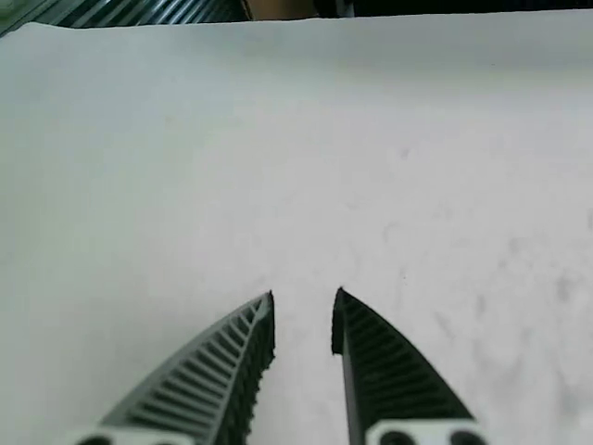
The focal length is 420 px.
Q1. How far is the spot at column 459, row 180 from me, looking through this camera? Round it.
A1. 24 centimetres.

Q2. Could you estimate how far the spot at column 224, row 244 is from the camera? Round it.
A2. 25 centimetres.

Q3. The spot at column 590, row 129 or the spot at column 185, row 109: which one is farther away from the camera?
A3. The spot at column 185, row 109.

